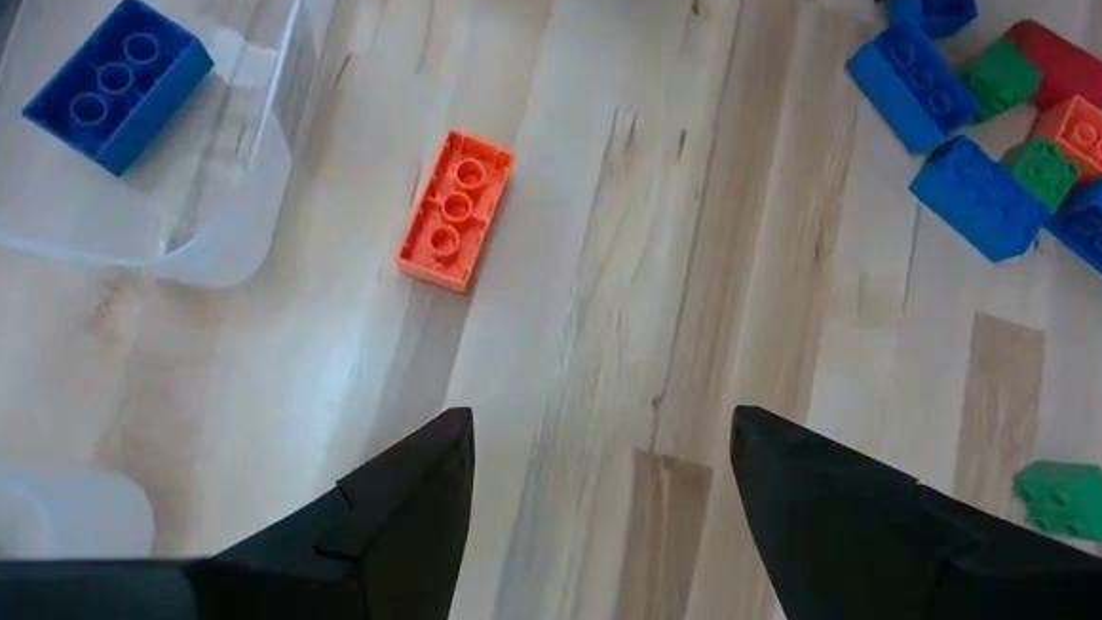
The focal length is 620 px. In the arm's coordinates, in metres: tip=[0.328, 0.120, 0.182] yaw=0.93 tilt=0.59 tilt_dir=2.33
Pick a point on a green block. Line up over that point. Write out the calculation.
Green block: at (1040, 166)
Going straight down, the gripper lands at: (526, 460)
Gap right in the image ~ 0.272 m
Gap up in the image ~ 0.153 m
Image right, in the arm's axes = (cos(yaw), sin(yaw)) = (cos(0.93), sin(0.93)) = (0.598, 0.802)
Image up, in the arm's axes = (-sin(yaw), cos(yaw)) = (-0.802, 0.598)
Move = gap right * image right + gap up * image up = 0.272 * (0.598, 0.802) + 0.153 * (-0.802, 0.598) = (0.040, 0.310) m
Target = tip + move = (0.328, 0.120) + (0.040, 0.310) = (0.368, 0.430) m
Distance to move = sqrt(0.040**2 + 0.310**2) = 0.313 m
Lined up already (within 0.02 m)? 0.313 >= 0.02, so no
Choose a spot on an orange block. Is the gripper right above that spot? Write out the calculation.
Orange block: at (460, 194)
Going straight down, the gripper lands at: (526, 460)
Gap right in the image ~ -0.033 m
Gap up in the image ~ 0.110 m
Image right, in the arm's axes = (cos(yaw), sin(yaw)) = (cos(0.93), sin(0.93)) = (0.598, 0.802)
Image up, in the arm's axes = (-sin(yaw), cos(yaw)) = (-0.802, 0.598)
Move = gap right * image right + gap up * image up = -0.033 * (0.598, 0.802) + 0.110 * (-0.802, 0.598) = (-0.108, 0.039) m
Target = tip + move = (0.328, 0.120) + (-0.108, 0.039) = (0.220, 0.159) m
Distance to move = sqrt((-0.108)**2 + 0.039**2) = 0.115 m
Lined up (within 0.02 m)? 0.115 >= 0.02, so no
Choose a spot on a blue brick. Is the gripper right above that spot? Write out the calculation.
Blue brick: at (107, 105)
Going straight down, the gripper lands at: (526, 460)
Gap right in the image ~ -0.172 m
Gap up in the image ~ 0.135 m
Image right, in the arm's axes = (cos(yaw), sin(yaw)) = (cos(0.93), sin(0.93)) = (0.598, 0.802)
Image up, in the arm's axes = (-sin(yaw), cos(yaw)) = (-0.802, 0.598)
Move = gap right * image right + gap up * image up = -0.172 * (0.598, 0.802) + 0.135 * (-0.802, 0.598) = (-0.211, -0.057) m
Target = tip + move = (0.328, 0.120) + (-0.211, -0.057) = (0.117, 0.063) m
Distance to move = sqrt((-0.211)**2 + (-0.057)**2) = 0.219 m
Lined up (within 0.02 m)? 0.219 >= 0.02, so no
